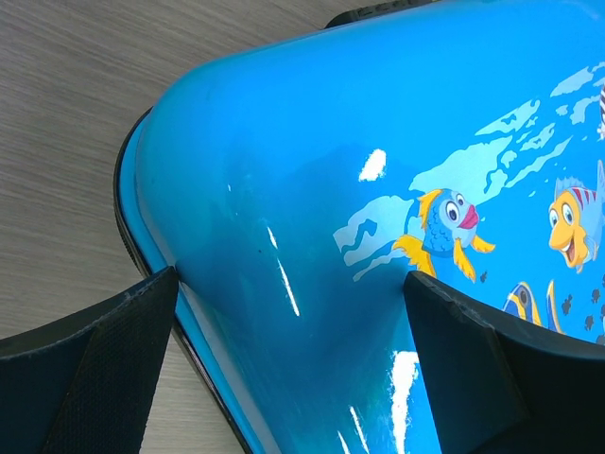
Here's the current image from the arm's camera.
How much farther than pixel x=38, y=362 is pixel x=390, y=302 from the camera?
Depth difference is 3.2 in.

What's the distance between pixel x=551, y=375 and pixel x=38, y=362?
Somewhere around 3.6 in.

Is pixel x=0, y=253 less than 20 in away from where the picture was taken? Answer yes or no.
yes

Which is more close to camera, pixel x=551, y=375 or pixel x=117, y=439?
Should be pixel x=551, y=375.

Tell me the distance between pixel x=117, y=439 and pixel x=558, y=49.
It's about 11.4 in.

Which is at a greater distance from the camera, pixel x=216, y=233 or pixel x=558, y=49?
Pixel x=558, y=49, it's more distant.

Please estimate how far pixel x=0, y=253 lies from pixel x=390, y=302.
That's roughly 11.3 in.

